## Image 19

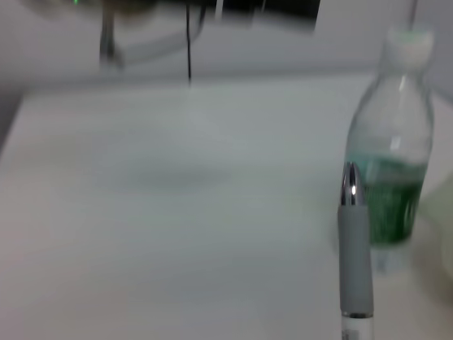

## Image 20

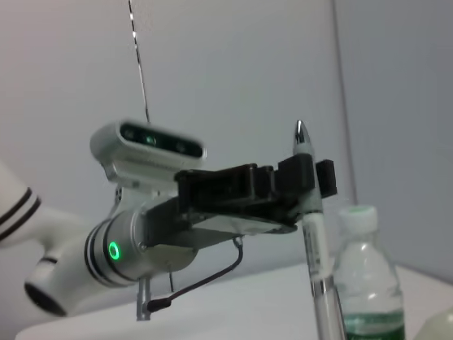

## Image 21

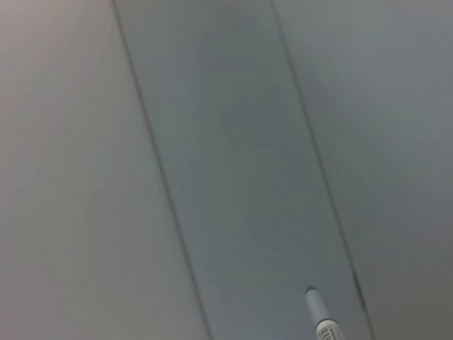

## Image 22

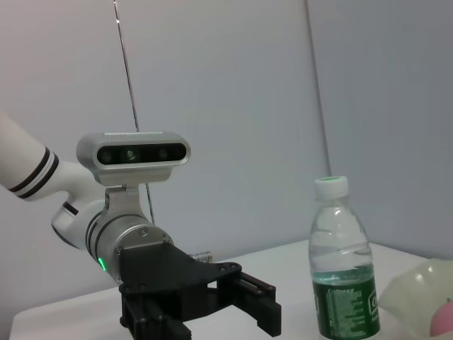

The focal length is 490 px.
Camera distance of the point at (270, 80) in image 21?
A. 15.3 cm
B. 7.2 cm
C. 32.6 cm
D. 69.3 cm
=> D
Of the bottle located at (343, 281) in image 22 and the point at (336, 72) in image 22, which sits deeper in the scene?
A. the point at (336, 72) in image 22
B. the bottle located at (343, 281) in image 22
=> A
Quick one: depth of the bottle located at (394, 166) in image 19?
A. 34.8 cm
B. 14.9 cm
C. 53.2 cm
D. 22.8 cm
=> A
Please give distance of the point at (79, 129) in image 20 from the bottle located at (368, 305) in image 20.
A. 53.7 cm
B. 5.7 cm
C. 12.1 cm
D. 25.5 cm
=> A
